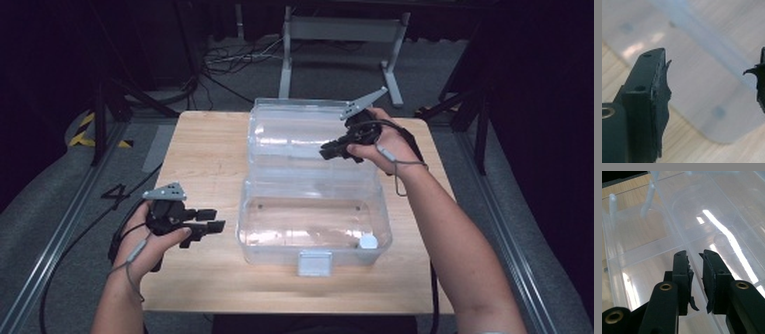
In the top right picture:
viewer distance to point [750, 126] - 0.24 metres.
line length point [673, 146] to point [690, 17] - 0.11 metres.
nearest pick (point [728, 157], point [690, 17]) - Point [690, 17].
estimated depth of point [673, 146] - 0.21 metres.
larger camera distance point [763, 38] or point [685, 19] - Point [763, 38].
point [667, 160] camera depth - 0.21 metres.
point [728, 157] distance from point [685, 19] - 0.13 metres.
